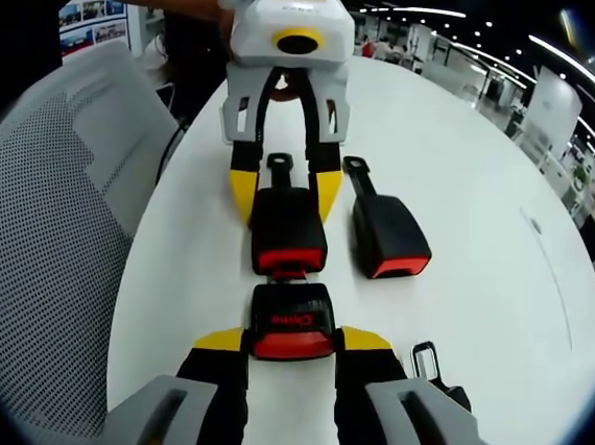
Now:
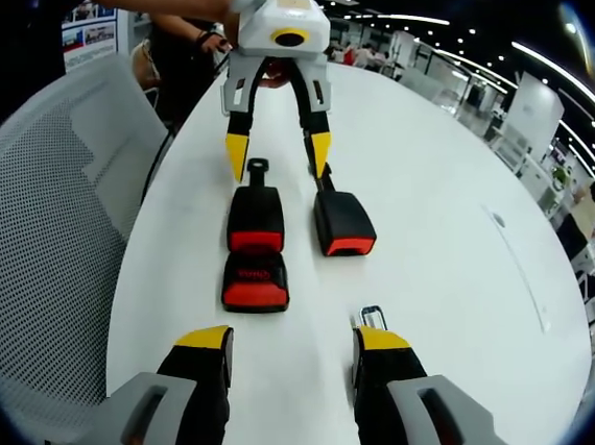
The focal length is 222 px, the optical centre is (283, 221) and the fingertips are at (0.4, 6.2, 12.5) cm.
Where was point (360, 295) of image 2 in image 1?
[411, 325]
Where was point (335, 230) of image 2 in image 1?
[385, 249]
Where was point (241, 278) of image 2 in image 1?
[276, 326]
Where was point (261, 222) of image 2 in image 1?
[291, 235]
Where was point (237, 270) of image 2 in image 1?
[270, 317]
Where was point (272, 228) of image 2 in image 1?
[307, 244]
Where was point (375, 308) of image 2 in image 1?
[427, 345]
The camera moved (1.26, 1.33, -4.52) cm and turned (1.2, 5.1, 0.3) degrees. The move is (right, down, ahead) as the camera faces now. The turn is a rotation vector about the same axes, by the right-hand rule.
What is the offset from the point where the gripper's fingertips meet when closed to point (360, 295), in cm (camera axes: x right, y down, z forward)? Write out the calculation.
In image 1: (411, 325)
Lens distortion: too large to triangulate
Depth: about 18.8 cm
Right of the camera: about 7.0 cm
Down from the camera: about 6.8 cm
Offset = (right, down, depth) - fingertips = (7.0, 6.8, 18.8) - (0.4, 6.2, 12.5) = (6.6, 0.6, 6.3) cm
If I closed now, would that point be between the fingertips? no
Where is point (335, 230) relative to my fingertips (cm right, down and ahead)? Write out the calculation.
In image 1: (385, 249)
Lens distortion: too large to triangulate
Depth: about 19.4 cm
Right of the camera = (x - centre x) * depth / focal length = (335 - 283) * 19.4 / 222 = 4.5 cm
Down from the camera = (y - centre y) * depth / focal length = (230 - 221) * 19.4 / 222 = 0.8 cm
Offset = (right, down, depth) - fingertips = (4.5, 0.8, 19.4) - (0.4, 6.2, 12.5) = (4.1, -5.4, 6.9) cm
If I closed now, would that point be between the fingertips? no
